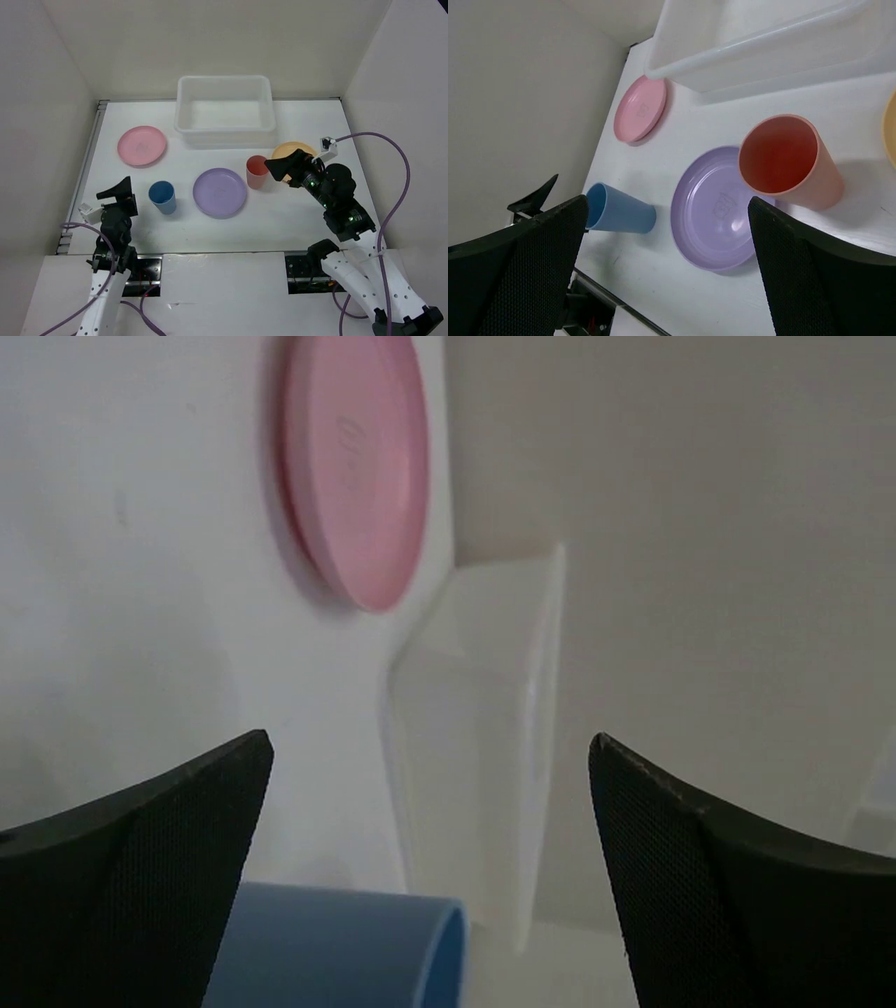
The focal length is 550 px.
* **viewer distance to the blue cup seen at (336, 945):** 6.5 inches
* **viewer distance to the surface at (793, 853):** 2.7 inches
* **viewer distance to the surface at (28, 750):** 6.3 inches
